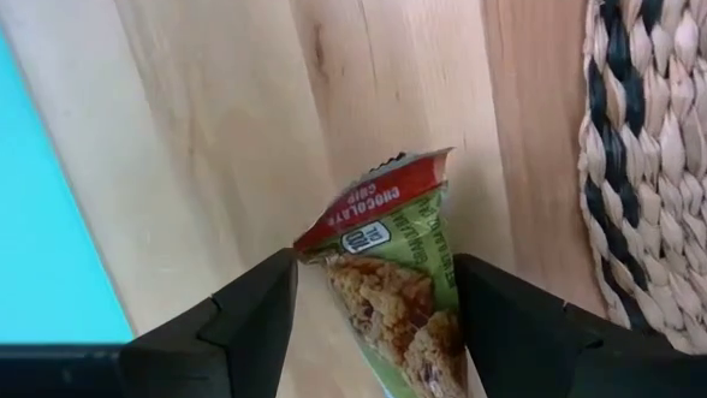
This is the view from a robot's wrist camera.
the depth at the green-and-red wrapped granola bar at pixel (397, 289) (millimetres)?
around 95 millimeters

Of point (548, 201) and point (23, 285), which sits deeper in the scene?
point (23, 285)

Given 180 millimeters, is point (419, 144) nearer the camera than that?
yes

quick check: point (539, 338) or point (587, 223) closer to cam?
point (539, 338)

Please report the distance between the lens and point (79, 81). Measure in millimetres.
around 111 millimeters

